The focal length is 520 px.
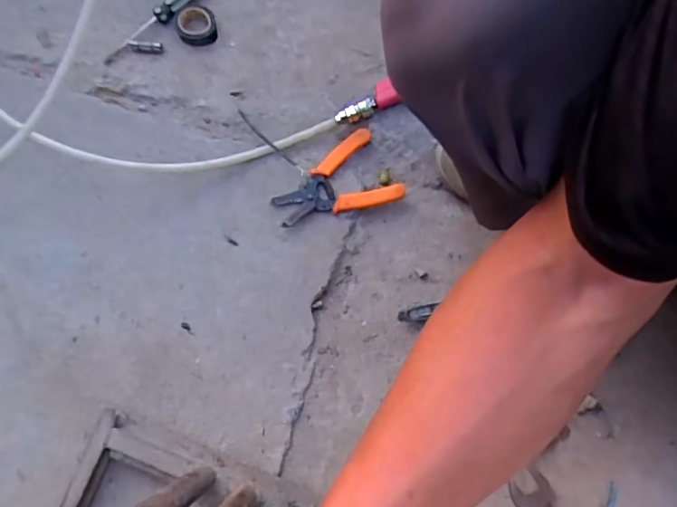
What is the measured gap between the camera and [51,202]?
0.652 m

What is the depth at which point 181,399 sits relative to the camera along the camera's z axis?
23.15 inches

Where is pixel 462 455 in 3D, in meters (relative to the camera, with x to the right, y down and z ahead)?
(0.063, 0.102, 0.261)

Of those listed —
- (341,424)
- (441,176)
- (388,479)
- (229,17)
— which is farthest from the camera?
(229,17)

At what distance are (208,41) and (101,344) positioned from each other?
1.375ft

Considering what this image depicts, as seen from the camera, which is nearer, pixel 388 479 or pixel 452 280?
pixel 388 479

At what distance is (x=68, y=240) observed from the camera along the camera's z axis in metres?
0.636

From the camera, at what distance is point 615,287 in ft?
0.843

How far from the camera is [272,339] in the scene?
60.9 cm

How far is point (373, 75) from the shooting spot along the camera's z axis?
27.61 inches

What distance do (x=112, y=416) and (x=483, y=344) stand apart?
45.6 cm

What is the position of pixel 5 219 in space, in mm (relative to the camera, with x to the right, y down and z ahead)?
(-418, -43, 654)

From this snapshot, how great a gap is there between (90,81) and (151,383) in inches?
15.88

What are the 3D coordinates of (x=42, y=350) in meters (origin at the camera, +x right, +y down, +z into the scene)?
(-0.345, 0.114, 0.607)

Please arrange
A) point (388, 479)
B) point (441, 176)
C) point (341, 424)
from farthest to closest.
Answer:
1. point (441, 176)
2. point (341, 424)
3. point (388, 479)

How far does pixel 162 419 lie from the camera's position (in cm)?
58.6

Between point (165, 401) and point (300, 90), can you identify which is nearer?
point (165, 401)

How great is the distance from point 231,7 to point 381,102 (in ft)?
0.864

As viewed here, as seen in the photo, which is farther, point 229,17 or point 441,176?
point 229,17

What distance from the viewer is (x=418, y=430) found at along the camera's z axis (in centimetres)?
26.6

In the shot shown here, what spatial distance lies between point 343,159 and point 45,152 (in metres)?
0.376

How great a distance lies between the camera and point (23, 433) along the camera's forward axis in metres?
0.587

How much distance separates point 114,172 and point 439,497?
54.0 cm
